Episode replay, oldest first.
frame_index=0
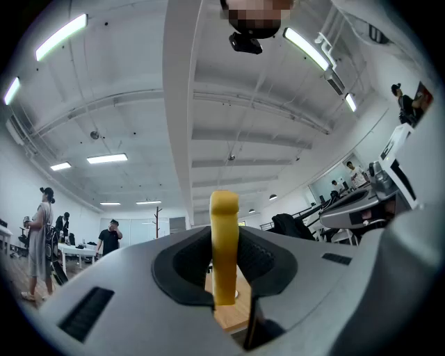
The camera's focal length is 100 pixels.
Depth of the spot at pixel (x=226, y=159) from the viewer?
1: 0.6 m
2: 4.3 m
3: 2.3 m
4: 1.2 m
2
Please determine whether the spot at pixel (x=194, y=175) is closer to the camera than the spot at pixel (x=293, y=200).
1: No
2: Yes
2
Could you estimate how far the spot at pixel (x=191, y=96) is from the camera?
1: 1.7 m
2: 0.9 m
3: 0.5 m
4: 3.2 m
1
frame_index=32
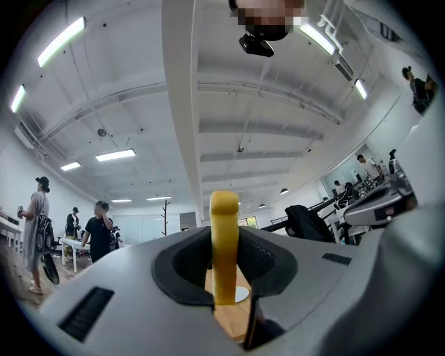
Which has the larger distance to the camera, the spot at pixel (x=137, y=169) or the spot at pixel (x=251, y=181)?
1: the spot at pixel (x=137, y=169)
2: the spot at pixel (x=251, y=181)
2
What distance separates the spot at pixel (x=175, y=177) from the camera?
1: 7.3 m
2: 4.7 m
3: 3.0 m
2
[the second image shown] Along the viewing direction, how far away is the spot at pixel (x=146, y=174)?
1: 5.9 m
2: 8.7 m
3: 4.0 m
3
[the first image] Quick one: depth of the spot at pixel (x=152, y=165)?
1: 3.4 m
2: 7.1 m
1
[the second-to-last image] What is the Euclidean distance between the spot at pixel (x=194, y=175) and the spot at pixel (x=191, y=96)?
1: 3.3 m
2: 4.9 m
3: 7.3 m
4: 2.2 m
1
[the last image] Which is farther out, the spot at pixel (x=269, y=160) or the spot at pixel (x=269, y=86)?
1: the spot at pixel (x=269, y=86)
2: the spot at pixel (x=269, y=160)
2
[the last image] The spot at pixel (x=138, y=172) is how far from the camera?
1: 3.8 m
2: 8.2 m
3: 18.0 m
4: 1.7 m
1
